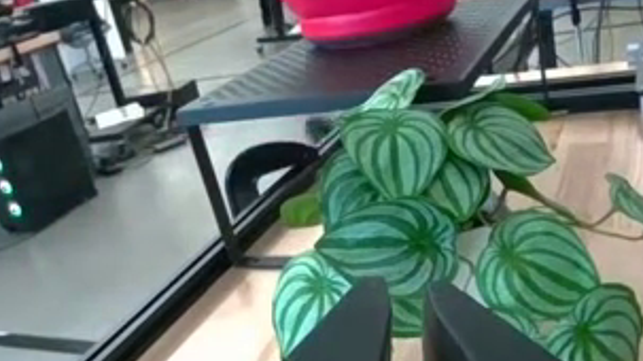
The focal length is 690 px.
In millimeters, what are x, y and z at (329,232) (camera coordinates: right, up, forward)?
(5, -28, 367)

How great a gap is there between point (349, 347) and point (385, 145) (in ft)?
0.955

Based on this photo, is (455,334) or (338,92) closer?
(455,334)

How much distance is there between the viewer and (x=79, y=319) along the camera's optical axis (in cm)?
258.4

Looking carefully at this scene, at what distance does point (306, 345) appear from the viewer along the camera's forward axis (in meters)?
0.081

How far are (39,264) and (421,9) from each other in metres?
3.041

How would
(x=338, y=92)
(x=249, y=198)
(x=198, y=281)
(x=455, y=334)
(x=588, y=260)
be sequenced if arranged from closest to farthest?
(x=455, y=334) → (x=588, y=260) → (x=338, y=92) → (x=198, y=281) → (x=249, y=198)

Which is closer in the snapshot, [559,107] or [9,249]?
[559,107]

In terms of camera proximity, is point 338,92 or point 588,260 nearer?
point 588,260

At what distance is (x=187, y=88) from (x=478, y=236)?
4.907m

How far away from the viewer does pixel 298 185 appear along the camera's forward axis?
66.0 centimetres

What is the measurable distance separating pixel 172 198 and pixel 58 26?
1.359m

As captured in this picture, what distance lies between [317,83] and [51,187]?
3.580 meters

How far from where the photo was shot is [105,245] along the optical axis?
3.272m

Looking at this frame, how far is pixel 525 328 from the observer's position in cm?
31.8

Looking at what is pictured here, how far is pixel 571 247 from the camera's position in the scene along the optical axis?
0.330 meters

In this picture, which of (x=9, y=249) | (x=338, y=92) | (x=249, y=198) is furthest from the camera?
(x=9, y=249)

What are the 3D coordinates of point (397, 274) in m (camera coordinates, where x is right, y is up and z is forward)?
(0.039, -0.048, 0.347)

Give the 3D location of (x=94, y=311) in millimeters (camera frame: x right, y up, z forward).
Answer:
(-866, -500, 2635)

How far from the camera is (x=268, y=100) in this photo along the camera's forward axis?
48.9 cm

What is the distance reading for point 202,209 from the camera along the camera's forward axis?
3.407 metres

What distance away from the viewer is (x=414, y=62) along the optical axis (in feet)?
1.620

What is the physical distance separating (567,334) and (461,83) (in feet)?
0.582
